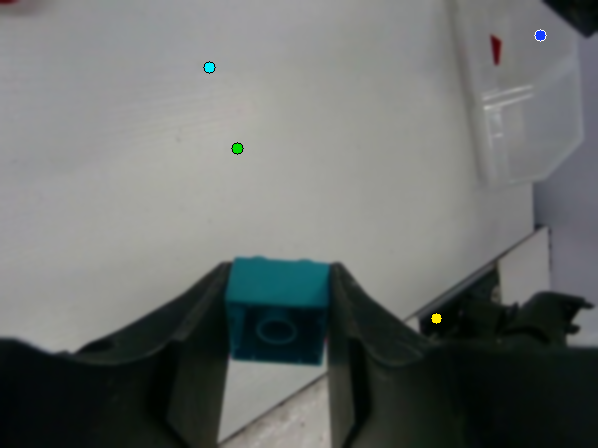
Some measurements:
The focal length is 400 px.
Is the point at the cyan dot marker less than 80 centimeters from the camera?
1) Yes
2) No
1)
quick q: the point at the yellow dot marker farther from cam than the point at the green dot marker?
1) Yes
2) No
1)
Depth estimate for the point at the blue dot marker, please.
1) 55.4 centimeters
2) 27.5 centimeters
1)
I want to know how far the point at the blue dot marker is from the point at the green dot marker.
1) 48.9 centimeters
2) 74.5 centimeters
1)
